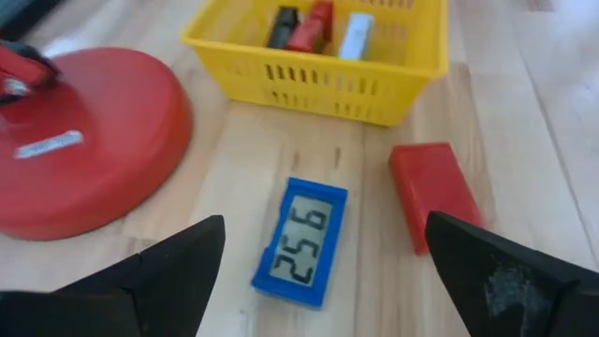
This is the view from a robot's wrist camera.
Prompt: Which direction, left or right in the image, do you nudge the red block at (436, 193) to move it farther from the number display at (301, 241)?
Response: Right.

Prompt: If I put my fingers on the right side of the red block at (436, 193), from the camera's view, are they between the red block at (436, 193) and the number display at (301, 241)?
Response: No.

